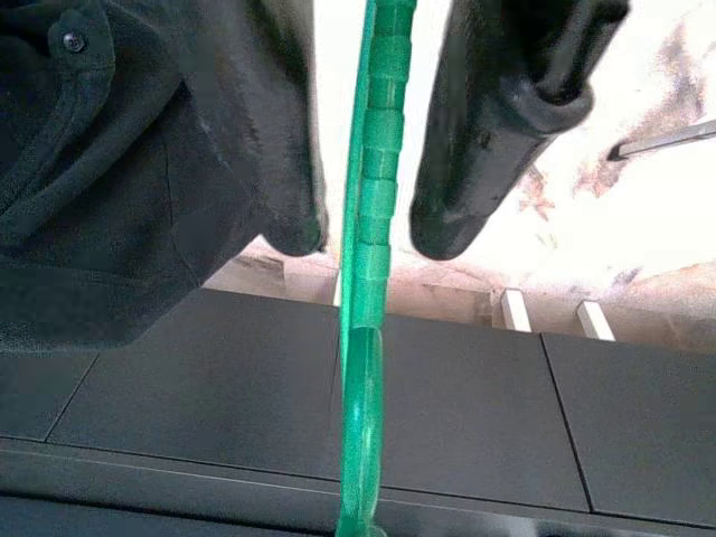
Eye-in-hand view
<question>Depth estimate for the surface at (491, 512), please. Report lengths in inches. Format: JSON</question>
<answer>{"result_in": 22.4}</answer>
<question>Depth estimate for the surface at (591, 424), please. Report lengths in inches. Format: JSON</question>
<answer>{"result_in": 27.1}</answer>
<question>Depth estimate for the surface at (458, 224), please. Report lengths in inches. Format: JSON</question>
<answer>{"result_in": 3.4}</answer>
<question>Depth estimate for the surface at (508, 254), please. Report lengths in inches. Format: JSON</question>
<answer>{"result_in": 39.4}</answer>
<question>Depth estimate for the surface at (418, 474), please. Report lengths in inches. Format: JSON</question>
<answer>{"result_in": 23.3}</answer>
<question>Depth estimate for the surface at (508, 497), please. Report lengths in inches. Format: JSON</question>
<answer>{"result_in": 23.0}</answer>
